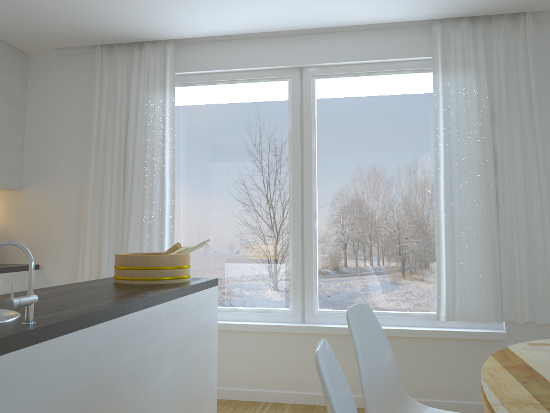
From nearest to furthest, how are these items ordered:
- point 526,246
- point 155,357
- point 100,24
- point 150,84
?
point 155,357, point 526,246, point 100,24, point 150,84

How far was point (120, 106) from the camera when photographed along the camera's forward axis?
4.06m

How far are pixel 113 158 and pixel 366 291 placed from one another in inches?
85.9

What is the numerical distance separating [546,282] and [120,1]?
3.33 metres

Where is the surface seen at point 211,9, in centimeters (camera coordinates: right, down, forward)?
(-43, -133, 344)

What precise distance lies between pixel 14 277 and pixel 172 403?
2296 mm

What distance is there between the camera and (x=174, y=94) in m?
4.01

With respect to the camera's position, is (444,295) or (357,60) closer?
(444,295)

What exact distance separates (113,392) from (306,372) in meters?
2.26

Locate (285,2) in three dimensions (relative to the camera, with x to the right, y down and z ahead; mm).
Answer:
(68, -1341, 3345)

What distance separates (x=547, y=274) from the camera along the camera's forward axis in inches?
135

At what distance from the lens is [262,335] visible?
3.82 metres

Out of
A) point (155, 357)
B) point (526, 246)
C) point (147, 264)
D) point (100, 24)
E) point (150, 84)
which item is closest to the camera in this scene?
point (155, 357)

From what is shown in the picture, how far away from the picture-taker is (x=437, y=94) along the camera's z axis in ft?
12.0

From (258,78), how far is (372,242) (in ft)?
4.99

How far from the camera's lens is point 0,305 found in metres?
1.71

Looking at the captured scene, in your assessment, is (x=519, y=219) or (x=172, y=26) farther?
(x=172, y=26)

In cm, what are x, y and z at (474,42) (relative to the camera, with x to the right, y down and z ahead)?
(141, -116, 361)

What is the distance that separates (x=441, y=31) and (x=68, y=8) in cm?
259

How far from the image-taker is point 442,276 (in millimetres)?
3553

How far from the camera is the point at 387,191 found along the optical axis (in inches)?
150

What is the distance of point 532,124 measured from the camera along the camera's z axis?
3.50 meters

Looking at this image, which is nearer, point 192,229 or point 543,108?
point 543,108
